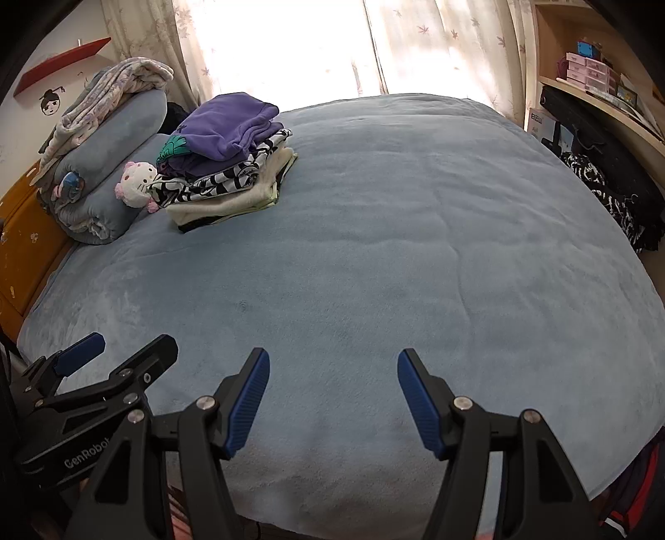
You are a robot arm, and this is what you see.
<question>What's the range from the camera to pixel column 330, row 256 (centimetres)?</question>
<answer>26.6 centimeters</answer>
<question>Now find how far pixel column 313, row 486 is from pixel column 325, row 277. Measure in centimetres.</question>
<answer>18.1 centimeters</answer>
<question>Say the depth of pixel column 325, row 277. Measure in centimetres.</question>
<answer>24.4 centimeters</answer>
